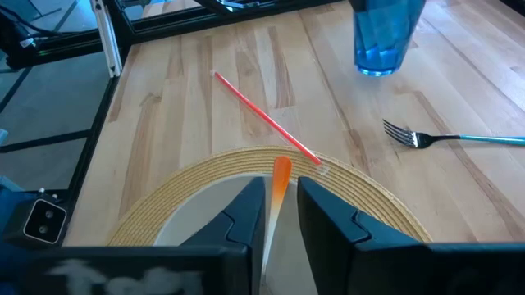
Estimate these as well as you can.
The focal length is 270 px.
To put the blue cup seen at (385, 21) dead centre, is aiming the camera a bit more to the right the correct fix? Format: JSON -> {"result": "yes"}
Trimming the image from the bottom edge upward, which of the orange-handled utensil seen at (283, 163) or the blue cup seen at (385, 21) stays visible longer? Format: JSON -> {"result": "the blue cup"}
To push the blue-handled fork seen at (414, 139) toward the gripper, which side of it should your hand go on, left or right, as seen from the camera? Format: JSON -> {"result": "right"}
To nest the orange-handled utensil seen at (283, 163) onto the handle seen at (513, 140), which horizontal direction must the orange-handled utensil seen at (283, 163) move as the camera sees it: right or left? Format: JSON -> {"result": "right"}
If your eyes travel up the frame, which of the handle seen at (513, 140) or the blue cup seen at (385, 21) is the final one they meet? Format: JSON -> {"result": "the blue cup"}
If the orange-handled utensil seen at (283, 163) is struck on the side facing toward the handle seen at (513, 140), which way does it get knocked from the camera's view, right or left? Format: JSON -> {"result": "left"}
